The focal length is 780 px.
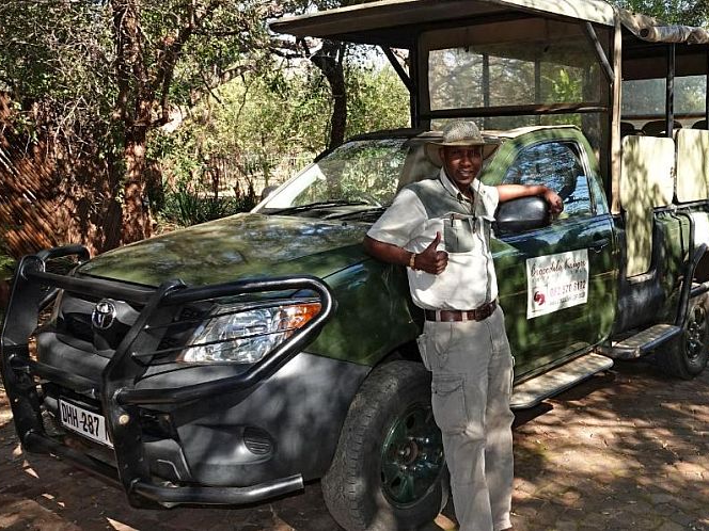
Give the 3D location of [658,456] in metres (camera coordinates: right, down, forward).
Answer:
(1.78, 1.12, 4.50)

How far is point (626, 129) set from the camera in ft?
24.9

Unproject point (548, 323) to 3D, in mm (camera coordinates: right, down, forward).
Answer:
(1100, 330, 4376)

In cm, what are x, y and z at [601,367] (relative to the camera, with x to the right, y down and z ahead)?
(151, 62, 469)

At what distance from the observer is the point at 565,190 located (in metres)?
4.77

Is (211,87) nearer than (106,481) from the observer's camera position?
No

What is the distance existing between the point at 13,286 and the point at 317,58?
952cm

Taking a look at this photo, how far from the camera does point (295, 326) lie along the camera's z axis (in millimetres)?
3122

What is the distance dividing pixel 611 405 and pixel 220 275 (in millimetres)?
3270

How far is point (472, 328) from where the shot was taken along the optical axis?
332 centimetres

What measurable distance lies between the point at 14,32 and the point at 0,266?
2.24 m

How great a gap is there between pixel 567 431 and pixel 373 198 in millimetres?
1966

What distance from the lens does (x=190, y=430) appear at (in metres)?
2.97

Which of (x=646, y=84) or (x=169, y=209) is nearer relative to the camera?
(x=646, y=84)

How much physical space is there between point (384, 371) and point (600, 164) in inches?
104

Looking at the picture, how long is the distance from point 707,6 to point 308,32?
1540cm

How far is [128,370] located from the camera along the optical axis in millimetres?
2995

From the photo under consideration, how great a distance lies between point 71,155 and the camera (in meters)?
8.78

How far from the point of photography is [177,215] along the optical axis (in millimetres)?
14107

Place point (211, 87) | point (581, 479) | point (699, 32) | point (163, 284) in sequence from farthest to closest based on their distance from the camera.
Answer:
point (211, 87) → point (699, 32) → point (581, 479) → point (163, 284)

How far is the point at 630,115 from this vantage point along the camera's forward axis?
7757 millimetres

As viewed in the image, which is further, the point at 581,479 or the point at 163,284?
the point at 581,479

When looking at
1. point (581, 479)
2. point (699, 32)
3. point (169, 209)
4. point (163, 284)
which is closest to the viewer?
point (163, 284)
